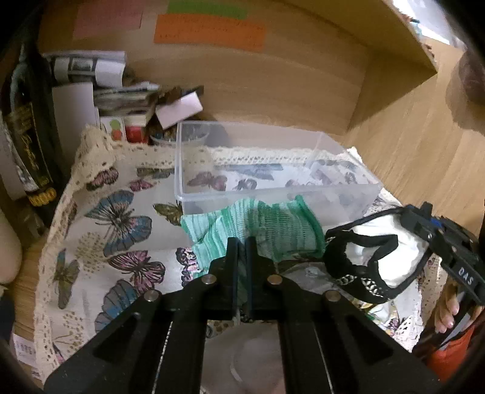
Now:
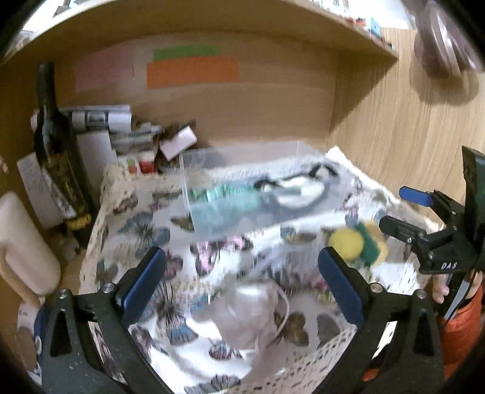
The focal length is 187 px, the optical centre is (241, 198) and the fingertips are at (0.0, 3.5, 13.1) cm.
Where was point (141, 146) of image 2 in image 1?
[131, 106]
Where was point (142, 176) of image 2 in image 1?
[127, 145]
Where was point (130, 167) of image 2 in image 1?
[114, 132]
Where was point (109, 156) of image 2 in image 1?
[90, 116]
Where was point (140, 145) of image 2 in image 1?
[130, 104]
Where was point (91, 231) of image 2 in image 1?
[54, 211]
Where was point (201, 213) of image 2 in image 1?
[195, 205]
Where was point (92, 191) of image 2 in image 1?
[61, 159]
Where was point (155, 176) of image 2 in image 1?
[143, 147]
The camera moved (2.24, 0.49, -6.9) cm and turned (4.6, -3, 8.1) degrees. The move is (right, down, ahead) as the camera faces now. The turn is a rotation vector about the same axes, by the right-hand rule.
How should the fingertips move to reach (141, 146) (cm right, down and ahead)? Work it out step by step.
Same point in image 1: (131, 106)
Lens distortion: too large to triangulate
Estimated depth ≈ 27.5 cm
Right of the camera ≈ -17.0 cm
Down from the camera ≈ -8.8 cm
From the fingertips = (right, down, depth) − fingertips = (-17.0, -8.8, 27.5) − (0.0, 3.5, 13.1) = (-17.0, -12.3, 14.4) cm
Between the fingers? no
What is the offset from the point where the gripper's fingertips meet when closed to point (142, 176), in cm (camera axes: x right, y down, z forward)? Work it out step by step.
Same point in image 1: (127, 145)
Lens distortion: too large to triangulate
Estimated depth ≈ 30.0 cm
Right of the camera ≈ -17.8 cm
Down from the camera ≈ -3.9 cm
From the fingertips = (right, down, depth) − fingertips = (-17.8, -3.9, 30.0) − (0.0, 3.5, 13.1) = (-17.8, -7.4, 16.9) cm
Between the fingers? no
